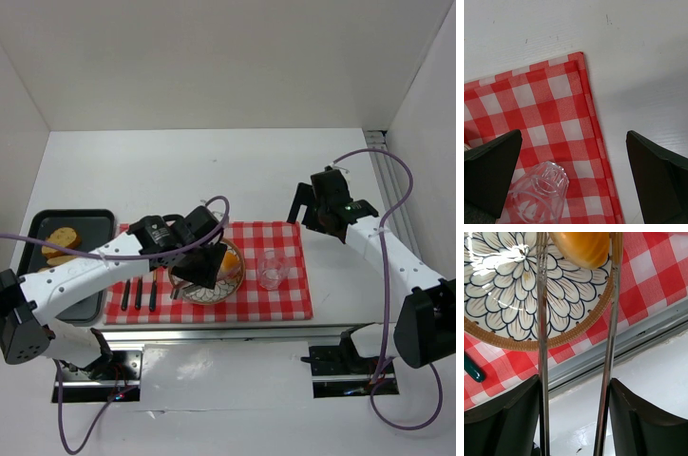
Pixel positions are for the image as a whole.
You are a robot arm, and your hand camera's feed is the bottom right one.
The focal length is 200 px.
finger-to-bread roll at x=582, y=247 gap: 4.9 inches
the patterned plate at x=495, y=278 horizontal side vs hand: Left
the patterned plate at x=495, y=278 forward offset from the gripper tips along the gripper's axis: 5.1 inches
